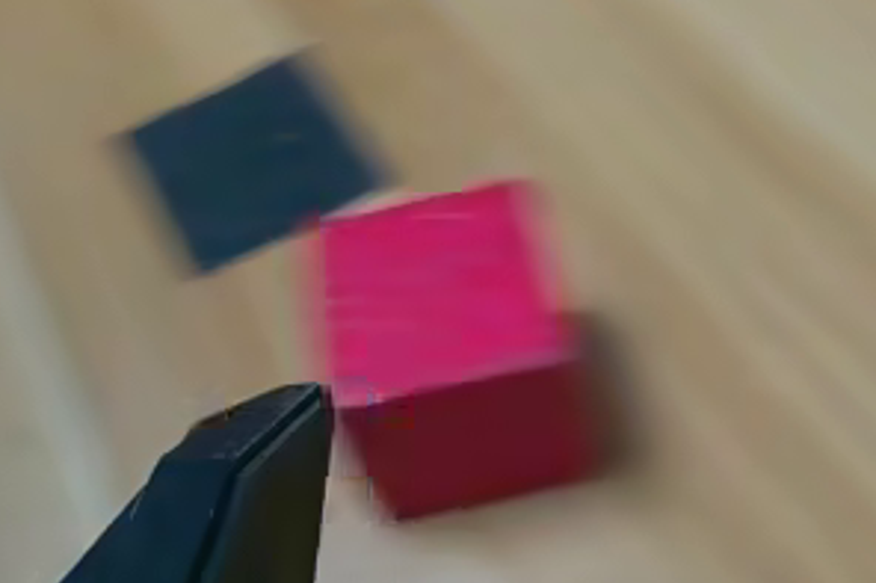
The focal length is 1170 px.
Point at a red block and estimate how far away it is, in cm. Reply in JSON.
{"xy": [448, 329], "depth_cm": 17.9}
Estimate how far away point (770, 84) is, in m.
0.258
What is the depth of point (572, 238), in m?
0.240
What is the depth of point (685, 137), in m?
0.252
